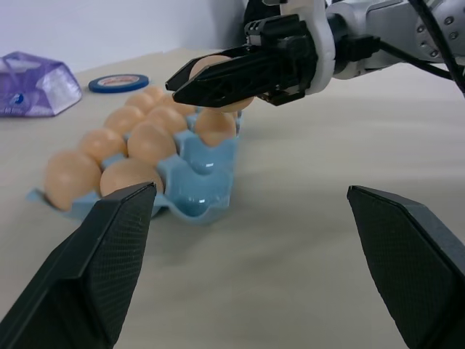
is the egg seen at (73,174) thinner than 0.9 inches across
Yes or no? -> no
